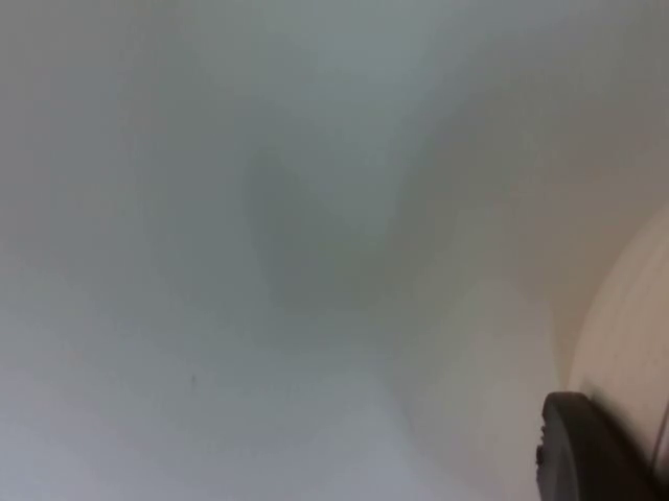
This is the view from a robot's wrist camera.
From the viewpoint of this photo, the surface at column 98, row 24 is 13.4 centimetres away.
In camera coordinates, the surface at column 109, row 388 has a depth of 14.5 centimetres.
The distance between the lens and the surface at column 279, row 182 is 14.4 centimetres.
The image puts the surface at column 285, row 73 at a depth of 14.1 centimetres.
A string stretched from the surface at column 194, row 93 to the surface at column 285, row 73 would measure 2.0 centimetres.
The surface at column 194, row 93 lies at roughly 13.9 centimetres from the camera.
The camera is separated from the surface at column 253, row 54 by 13.9 centimetres.
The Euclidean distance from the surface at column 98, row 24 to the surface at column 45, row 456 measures 9.5 centimetres.
